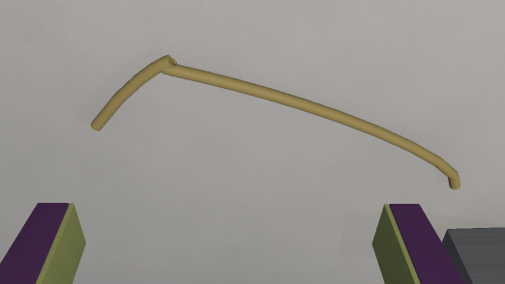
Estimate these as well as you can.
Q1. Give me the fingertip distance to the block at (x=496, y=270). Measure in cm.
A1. 11.8 centimeters

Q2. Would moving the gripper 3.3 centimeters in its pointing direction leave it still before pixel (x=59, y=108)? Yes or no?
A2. Yes

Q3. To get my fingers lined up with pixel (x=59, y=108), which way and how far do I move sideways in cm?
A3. Left 5.4 centimeters

